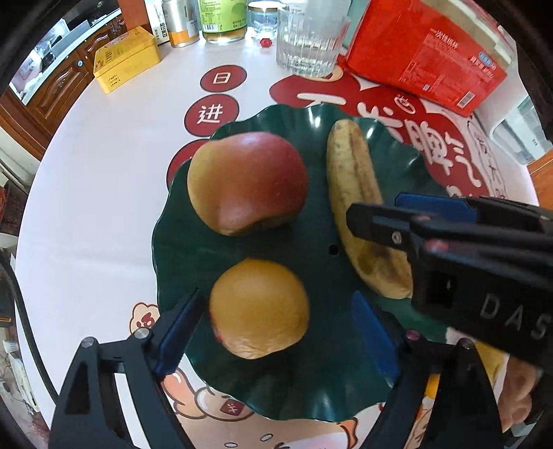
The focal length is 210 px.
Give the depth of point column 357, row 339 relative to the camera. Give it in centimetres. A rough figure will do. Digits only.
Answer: 13
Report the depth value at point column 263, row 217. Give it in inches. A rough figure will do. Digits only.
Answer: 4
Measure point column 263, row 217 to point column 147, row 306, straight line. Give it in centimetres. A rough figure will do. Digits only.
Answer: 11
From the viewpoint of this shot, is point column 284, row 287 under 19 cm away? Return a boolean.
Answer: true
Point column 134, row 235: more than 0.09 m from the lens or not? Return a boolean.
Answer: true
